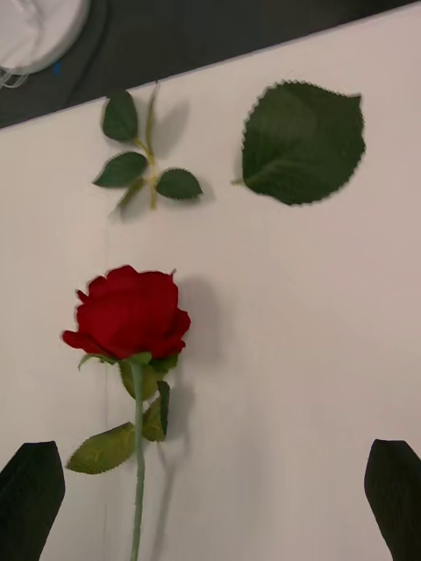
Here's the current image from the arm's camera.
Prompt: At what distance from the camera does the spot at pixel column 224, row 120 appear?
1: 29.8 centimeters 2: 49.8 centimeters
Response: 1

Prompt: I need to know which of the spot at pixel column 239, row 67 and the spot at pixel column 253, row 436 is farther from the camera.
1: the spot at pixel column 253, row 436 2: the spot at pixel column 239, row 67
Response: 2

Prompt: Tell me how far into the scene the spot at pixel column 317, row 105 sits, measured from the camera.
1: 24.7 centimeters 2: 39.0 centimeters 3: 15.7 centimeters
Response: 1

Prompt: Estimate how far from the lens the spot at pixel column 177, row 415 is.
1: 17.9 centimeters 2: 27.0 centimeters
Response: 2

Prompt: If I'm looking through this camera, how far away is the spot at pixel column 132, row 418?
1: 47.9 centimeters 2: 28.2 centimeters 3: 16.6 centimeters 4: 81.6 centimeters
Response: 2

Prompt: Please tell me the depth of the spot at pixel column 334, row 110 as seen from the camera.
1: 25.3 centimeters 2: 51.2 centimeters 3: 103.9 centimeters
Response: 1

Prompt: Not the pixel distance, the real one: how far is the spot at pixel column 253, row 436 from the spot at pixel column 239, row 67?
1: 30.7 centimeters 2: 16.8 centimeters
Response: 1

